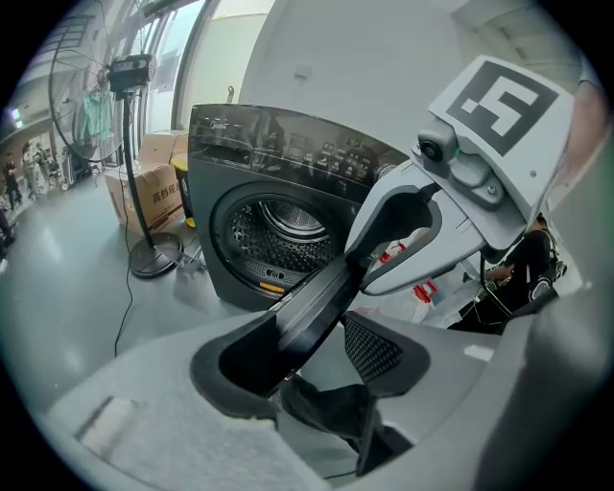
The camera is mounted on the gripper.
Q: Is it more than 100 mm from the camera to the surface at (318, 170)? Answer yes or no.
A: Yes
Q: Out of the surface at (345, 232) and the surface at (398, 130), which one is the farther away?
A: surface at (345, 232)
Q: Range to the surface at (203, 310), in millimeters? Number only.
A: 616
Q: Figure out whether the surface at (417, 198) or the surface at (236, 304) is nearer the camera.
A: surface at (417, 198)
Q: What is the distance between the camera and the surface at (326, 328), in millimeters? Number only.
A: 96
